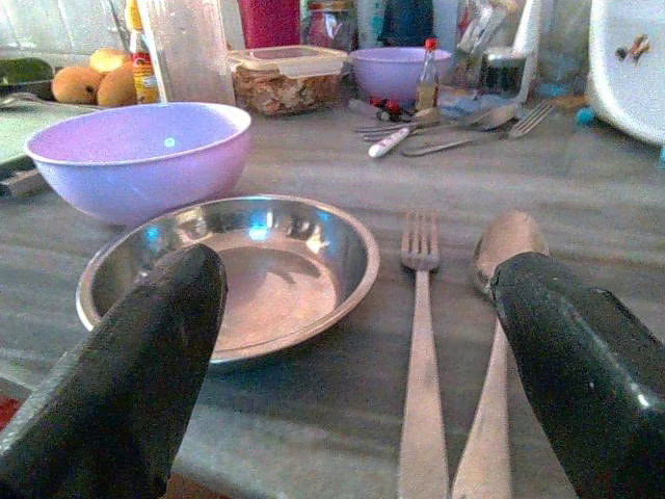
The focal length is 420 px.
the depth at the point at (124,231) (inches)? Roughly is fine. 12 inches
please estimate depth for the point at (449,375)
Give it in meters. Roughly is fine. 0.18 meters
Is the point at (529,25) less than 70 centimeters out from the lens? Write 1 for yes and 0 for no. 1
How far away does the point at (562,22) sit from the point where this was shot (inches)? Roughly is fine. 22 inches
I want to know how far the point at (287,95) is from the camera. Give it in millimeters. 534 millimeters
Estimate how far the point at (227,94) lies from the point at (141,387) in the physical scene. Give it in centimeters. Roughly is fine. 46 centimeters
